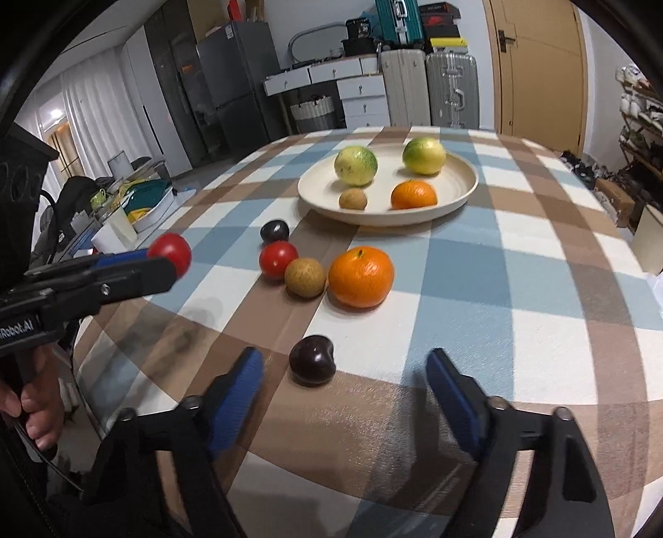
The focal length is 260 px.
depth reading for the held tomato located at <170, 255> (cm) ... 11.0
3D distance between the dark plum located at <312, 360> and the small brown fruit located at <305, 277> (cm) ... 6.0
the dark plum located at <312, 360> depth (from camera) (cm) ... 12.5
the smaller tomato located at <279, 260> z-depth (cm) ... 18.0
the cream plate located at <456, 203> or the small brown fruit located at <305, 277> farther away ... cream plate
